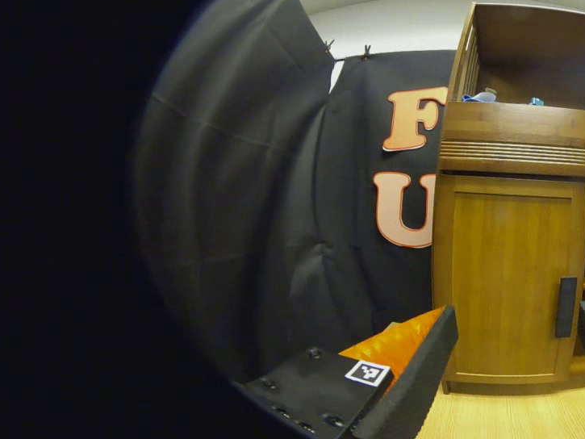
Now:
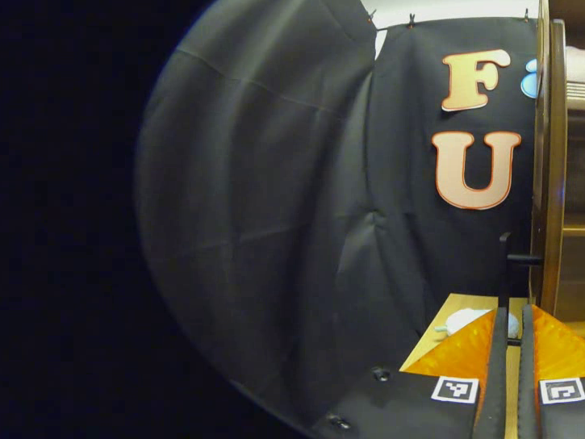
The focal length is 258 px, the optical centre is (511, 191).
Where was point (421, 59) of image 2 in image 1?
[371, 94]
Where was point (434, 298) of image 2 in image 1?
[379, 324]
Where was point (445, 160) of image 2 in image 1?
[384, 199]
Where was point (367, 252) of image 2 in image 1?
[316, 279]
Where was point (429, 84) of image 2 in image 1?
[376, 120]
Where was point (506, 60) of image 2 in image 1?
[448, 97]
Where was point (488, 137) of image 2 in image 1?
[423, 179]
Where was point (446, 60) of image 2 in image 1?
[391, 97]
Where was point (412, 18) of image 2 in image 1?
[367, 49]
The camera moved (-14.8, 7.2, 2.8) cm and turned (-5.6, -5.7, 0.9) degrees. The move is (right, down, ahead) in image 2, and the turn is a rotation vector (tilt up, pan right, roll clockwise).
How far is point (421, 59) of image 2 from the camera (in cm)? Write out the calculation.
In image 1: (371, 94)
Lens distortion: too large to triangulate
Depth by eye ~ 90.8 cm
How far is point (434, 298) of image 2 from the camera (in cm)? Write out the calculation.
In image 1: (379, 324)
Lens distortion: too large to triangulate
Depth by eye ~ 96.2 cm
